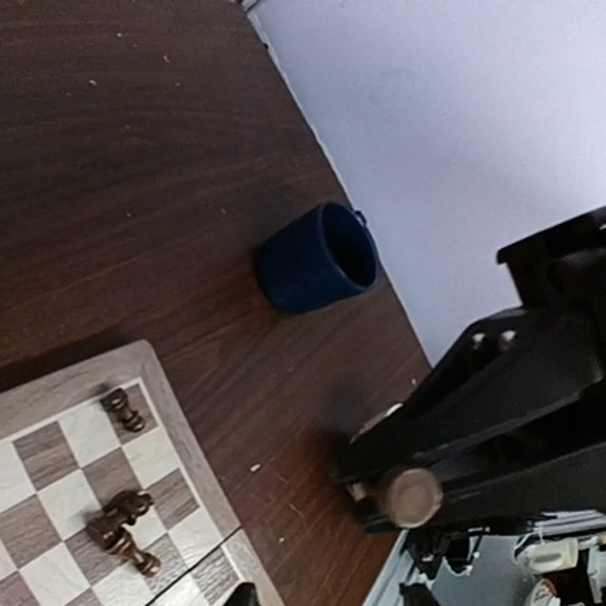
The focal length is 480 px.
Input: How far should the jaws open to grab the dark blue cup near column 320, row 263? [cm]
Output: Approx. 8.0 centimeters.
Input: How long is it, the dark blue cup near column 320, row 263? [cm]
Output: Approx. 11.5 centimeters.
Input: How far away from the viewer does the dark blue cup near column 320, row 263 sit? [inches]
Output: Approx. 15.6 inches.
